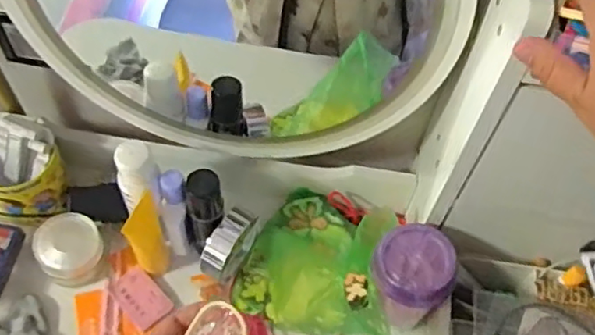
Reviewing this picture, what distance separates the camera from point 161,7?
1.692 m

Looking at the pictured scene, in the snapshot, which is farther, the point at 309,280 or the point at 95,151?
the point at 95,151

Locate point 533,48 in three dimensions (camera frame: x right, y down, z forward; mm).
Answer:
(134, -67, 345)

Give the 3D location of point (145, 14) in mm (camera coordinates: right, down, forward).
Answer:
(-387, -388, 1565)

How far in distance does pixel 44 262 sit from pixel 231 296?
202 mm

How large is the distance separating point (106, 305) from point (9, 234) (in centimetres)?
13.1

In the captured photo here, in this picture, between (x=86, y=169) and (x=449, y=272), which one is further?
(x=86, y=169)

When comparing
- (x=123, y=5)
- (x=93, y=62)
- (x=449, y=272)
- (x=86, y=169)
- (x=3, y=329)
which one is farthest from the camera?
(x=123, y=5)

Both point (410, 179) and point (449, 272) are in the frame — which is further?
point (410, 179)

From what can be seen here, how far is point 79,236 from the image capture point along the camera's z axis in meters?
0.653

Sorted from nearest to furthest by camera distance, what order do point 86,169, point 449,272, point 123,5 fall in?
point 449,272 → point 86,169 → point 123,5

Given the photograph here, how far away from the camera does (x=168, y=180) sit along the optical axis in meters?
0.613

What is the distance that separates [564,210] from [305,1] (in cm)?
50.1

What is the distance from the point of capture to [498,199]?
0.644 metres

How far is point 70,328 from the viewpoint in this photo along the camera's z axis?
646 millimetres

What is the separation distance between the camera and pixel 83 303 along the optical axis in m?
0.659

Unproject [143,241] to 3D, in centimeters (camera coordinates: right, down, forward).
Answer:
(-15.5, 7.5, 60.8)

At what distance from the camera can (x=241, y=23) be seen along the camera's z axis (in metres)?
1.080

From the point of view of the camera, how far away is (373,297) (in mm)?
592

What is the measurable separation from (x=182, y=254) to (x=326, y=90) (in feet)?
0.851

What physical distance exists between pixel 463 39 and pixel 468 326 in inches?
10.37

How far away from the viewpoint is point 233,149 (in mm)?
665

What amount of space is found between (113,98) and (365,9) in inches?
17.85
